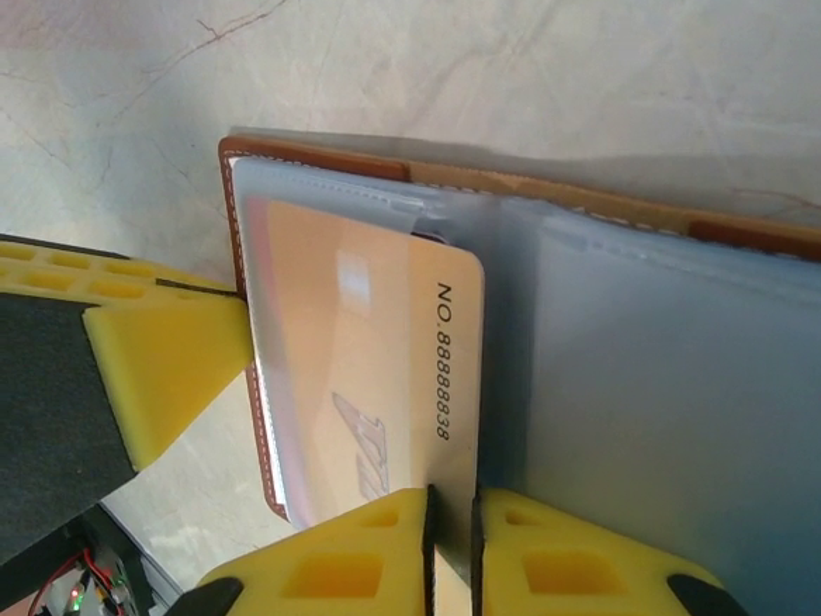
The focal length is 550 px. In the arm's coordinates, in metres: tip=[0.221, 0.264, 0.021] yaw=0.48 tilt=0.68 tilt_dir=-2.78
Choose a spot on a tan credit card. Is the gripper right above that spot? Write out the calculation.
Tan credit card: pixel (376, 307)
Where the gripper would land: (452, 518)
Gap right in the image: about -0.016 m
Gap up in the image: about 0.034 m
Image right, in the arm's axes = (cos(yaw), sin(yaw)) = (cos(0.48), sin(0.48)) = (0.887, 0.462)
Image up, in the arm's axes = (-sin(yaw), cos(yaw)) = (-0.462, 0.887)
Move = gap right * image right + gap up * image up = -0.016 * (0.887, 0.462) + 0.034 * (-0.462, 0.887) = (-0.030, 0.023) m
Target = tip + move = (0.221, 0.264) + (-0.030, 0.023) = (0.191, 0.287) m
Length of the move = sqrt((-0.030)^2 + 0.023^2) = 0.038 m
Lined up (within 0.02 m)? 0.038 >= 0.02, so no
